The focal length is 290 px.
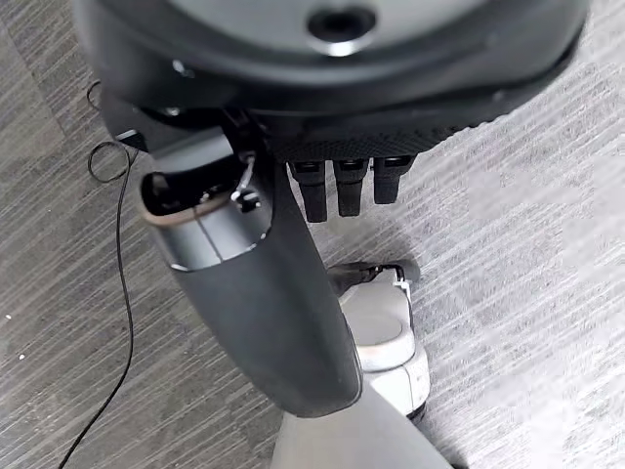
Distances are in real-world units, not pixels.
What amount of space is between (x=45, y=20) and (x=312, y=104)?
44.83 inches

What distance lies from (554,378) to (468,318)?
17.8 centimetres

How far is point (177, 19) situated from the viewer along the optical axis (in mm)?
41

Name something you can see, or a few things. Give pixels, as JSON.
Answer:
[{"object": "floor", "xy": [546, 245]}]

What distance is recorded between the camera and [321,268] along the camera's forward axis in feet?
0.29

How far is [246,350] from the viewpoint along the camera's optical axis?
0.08m

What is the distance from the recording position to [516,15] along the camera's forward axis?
0.05m

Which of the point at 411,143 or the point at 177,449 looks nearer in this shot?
the point at 411,143

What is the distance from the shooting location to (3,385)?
72.0 centimetres

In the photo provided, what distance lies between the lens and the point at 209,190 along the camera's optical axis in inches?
2.40

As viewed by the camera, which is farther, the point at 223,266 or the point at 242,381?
the point at 242,381

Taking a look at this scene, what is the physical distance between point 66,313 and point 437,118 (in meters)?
0.89

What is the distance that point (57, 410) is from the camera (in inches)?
27.02

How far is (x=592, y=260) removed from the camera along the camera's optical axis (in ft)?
1.68

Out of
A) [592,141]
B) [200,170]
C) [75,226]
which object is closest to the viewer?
[200,170]

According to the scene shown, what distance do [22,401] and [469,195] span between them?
1.12 m

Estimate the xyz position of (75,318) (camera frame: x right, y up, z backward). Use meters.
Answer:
(-0.551, -0.174, -0.687)

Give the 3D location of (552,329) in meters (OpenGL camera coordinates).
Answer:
(0.433, -0.154, -0.523)
